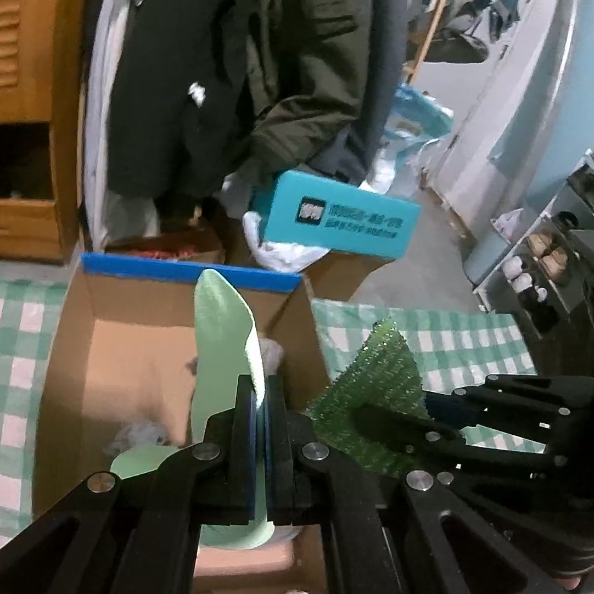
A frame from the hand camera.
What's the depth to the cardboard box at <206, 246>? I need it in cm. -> Around 81.7 cm.
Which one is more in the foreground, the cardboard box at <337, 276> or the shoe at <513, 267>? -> The cardboard box.
